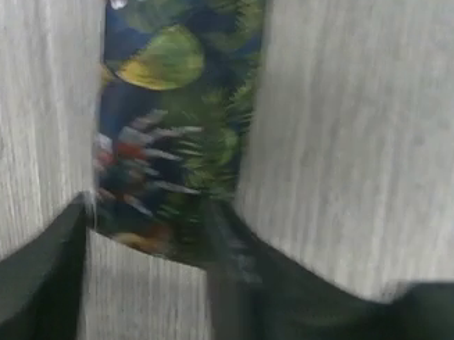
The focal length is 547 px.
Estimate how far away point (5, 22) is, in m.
0.171
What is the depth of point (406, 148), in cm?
14.0
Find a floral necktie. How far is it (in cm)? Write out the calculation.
Position in the image: (182, 13)
Endpoints: (104, 29), (262, 36)
Size in pixels = sqrt((262 - 104)^2 + (36 - 29)^2) = 158 px
Real size ≈ 4.1 cm
Depth = focal length * real size / size in pixels = 547 * 4.1 / 158 = 14.2 cm
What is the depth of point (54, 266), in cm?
9.5
